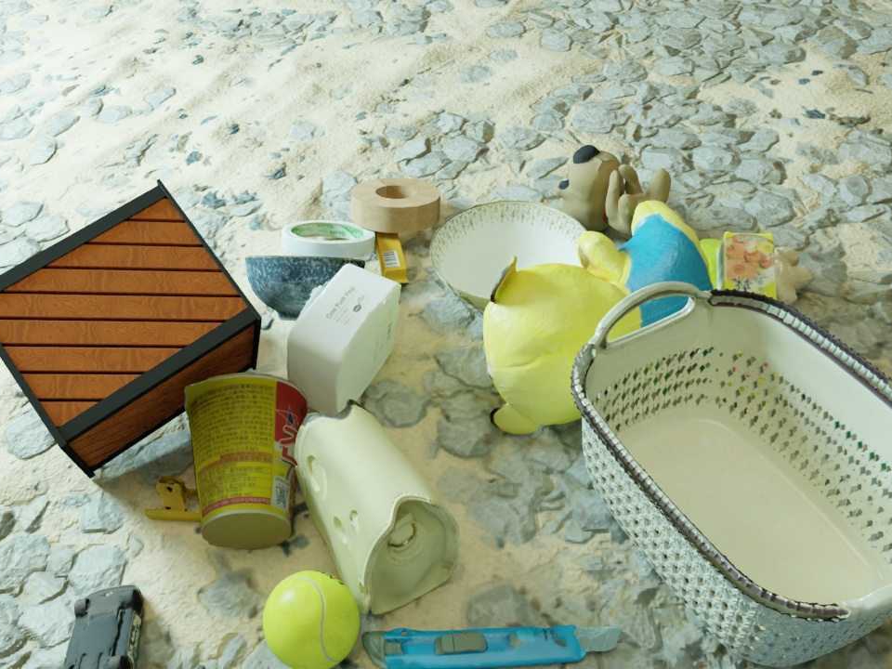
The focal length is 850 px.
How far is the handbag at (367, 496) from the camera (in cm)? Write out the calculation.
Endpoints: (311, 413), (420, 597)
Physical size: about 15.3 cm
Apparent size = sqrt((420 - 311)^2 + (597 - 413)^2) = 214 px
Depth = focal length * physical size / apparent size = 850 * 15.3 / 214 = 60.8 cm
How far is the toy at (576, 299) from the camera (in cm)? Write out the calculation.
Endpoints: (492, 421), (691, 227)
Physical size: about 22.4 cm
Apparent size = sqrt((691 - 492)^2 + (421 - 227)^2) = 278 px
Depth = focal length * physical size / apparent size = 850 * 22.4 / 278 = 68.5 cm
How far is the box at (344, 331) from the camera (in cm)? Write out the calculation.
Endpoints: (392, 280), (310, 408)
Physical size: about 13.2 cm
Apparent size = sqrt((392 - 310)^2 + (408 - 280)^2) = 152 px
Depth = focal length * physical size / apparent size = 850 * 13.2 / 152 = 73.8 cm
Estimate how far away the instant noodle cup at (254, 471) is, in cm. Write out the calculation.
Endpoints: (246, 372), (246, 548)
Physical size: about 13.7 cm
Apparent size = 548 - 372 = 176 px
Depth = focal length * physical size / apparent size = 850 * 13.7 / 176 = 66.2 cm
